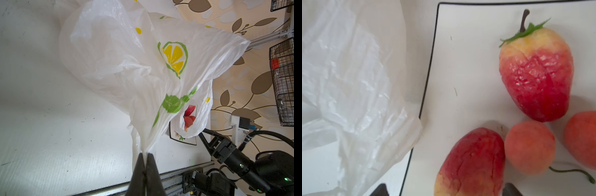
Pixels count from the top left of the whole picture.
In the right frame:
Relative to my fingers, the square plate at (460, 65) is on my right.
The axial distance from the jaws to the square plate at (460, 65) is 0.123 metres.
